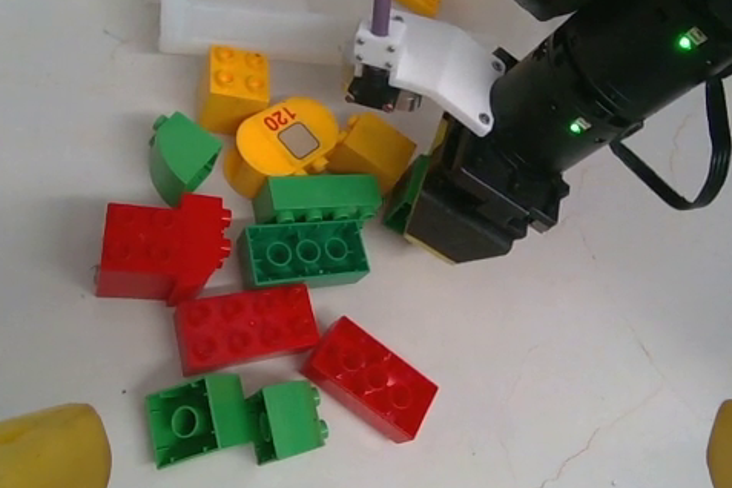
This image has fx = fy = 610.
Suppose the picture is rotated 270 degrees counterclockwise. Is the yellow brick seen at (234, 94) then in the top or bottom half?
top
Reading the image line by line, starting at the top like a page of text, which of the yellow brick seen at (234, 94) or the green brick seen at (319, 255) comes earlier?
the yellow brick
Rotating the picture 90 degrees counterclockwise, which would sit farther left, the green brick seen at (319, 255) or the yellow brick seen at (234, 94)?
the yellow brick
